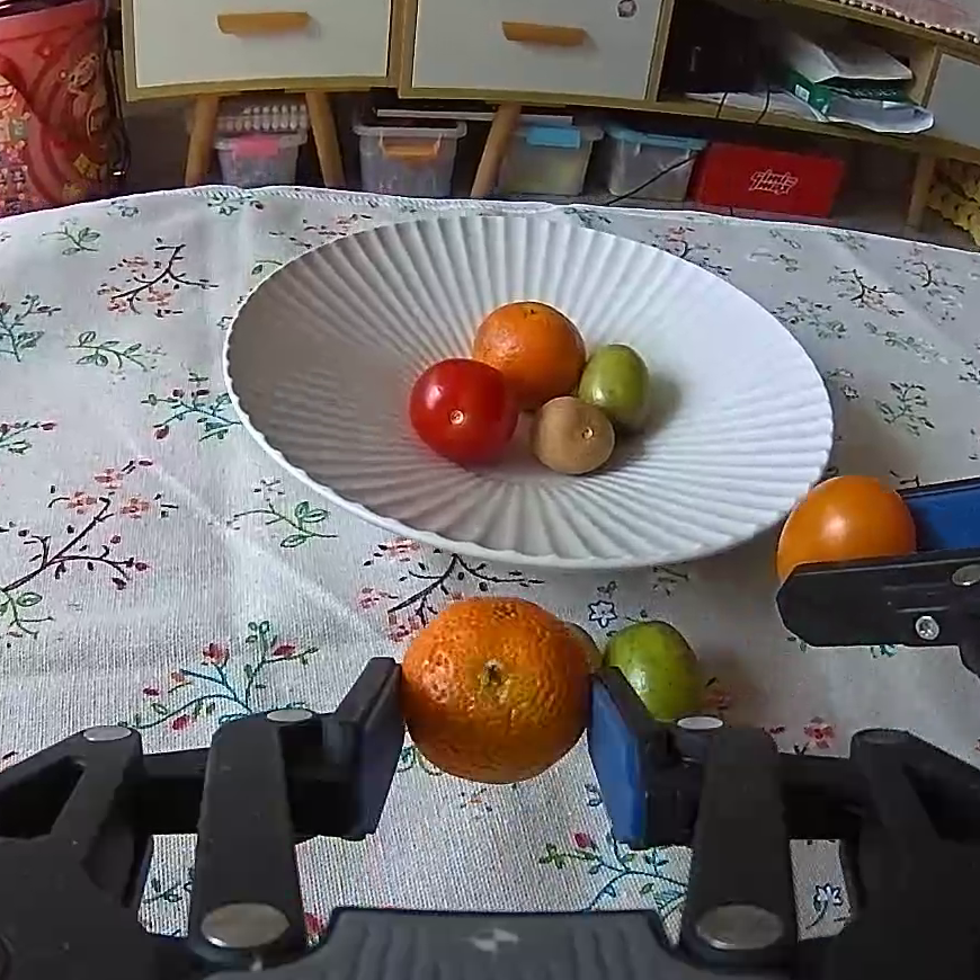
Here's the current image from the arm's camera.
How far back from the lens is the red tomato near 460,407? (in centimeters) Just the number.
27.0
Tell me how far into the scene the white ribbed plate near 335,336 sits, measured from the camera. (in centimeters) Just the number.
30.4
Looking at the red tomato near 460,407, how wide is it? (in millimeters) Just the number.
36
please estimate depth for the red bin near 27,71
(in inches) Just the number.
36.7
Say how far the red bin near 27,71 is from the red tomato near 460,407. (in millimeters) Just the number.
1075
